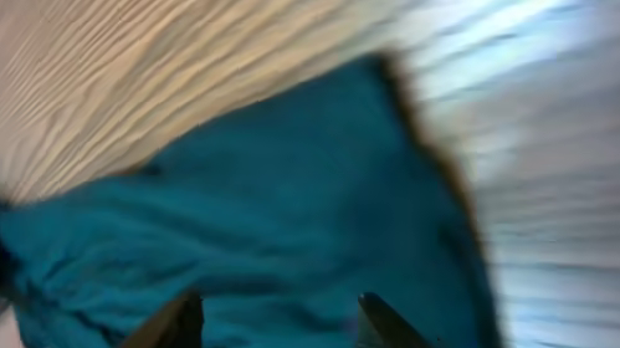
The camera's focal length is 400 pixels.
how far is the navy garment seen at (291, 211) in front of gripper along the direction its pointing
A rough figure will do. Answer: The gripper's remaining advance to be level with the navy garment is 0.08 meters.
